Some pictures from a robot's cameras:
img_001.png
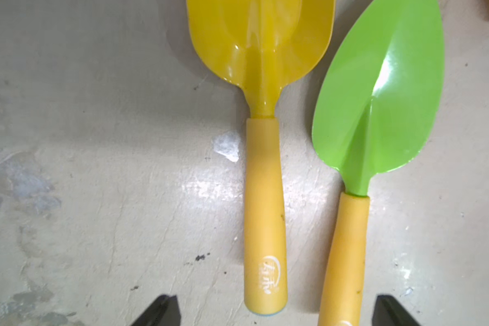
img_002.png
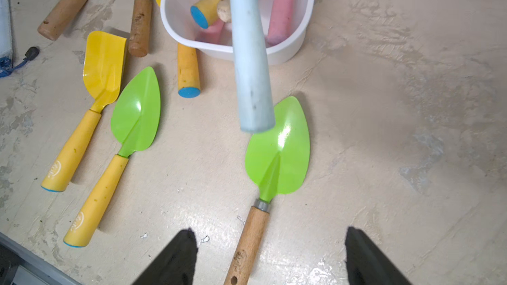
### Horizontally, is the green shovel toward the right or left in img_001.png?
Right.

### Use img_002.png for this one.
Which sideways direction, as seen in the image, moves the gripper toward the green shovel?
Left.

